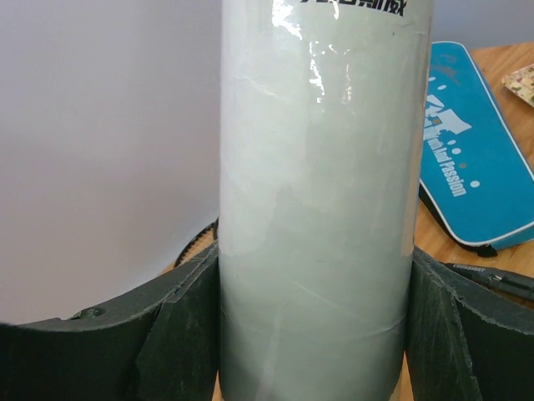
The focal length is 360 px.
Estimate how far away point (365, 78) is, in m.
0.086
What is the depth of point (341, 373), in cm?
10.1
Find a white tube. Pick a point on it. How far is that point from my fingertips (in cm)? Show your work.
Where the fingertips would meet: pixel (315, 246), depth: about 14.9 cm
White tube: pixel (317, 192), depth: about 9.0 cm
Forward = object depth - fingertip depth = 9.0 - 14.9 = -5.9 cm
Right of the fingertips: about 0.1 cm
Down from the fingertips: about -2.0 cm
Total distance = sqrt(forward^2 + right^2 + down^2) = sqrt((-5.9)^2 + 0.1^2 + (-2.0)^2) = 6.2 cm
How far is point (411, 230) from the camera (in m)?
0.107
